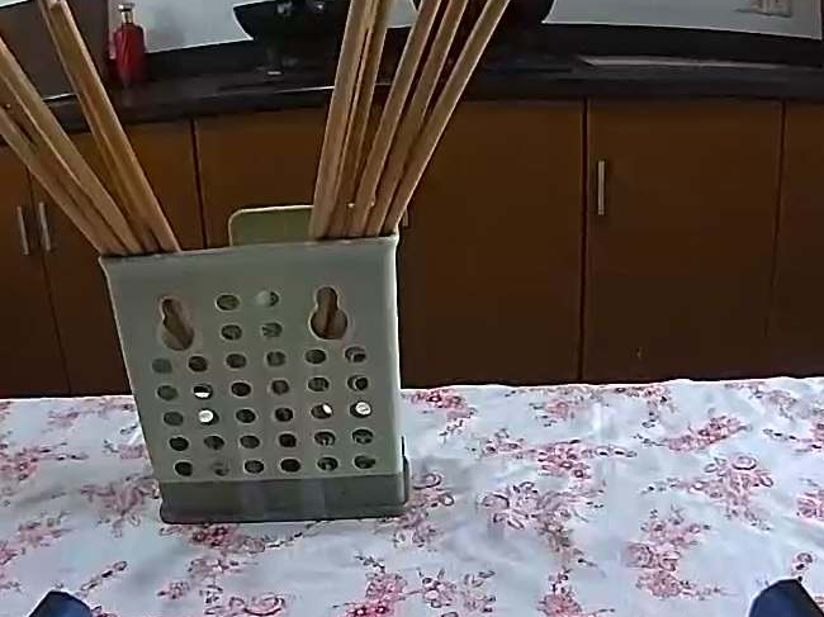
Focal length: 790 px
Would the pale perforated utensil holder @ (268, 418) make it through a 5 centimetres-wide passage?
A) Yes B) No
Answer:
B) No
Which is the more faraway one, the pale perforated utensil holder @ (268, 418) or the round wooden chopstick @ (91, 93)?
A) the round wooden chopstick B) the pale perforated utensil holder
Answer:
B) the pale perforated utensil holder
